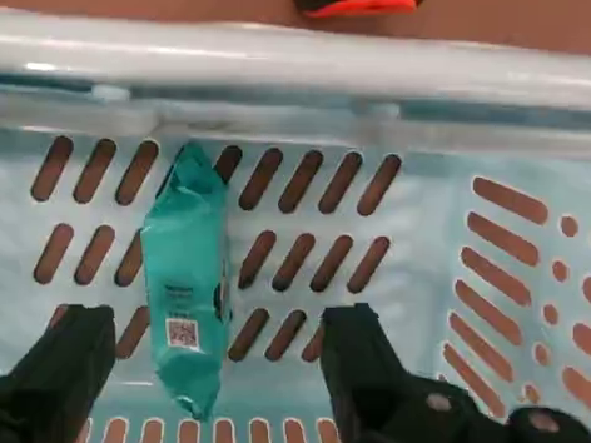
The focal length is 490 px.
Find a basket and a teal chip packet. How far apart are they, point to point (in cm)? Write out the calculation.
Basket: pixel (457, 188), depth ≈ 26.7 cm
Teal chip packet: pixel (185, 252), depth ≈ 21.9 cm
Gap across the image ≈ 14.6 cm
Depth gap = 26.7 - 21.9 = 4.8 cm
Total distance = √(gap across the image² + depth gap²) = √(14.6² + 4.8²) = 15.4 cm
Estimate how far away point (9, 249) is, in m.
0.260
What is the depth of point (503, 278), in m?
0.226
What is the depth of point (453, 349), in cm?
26.3
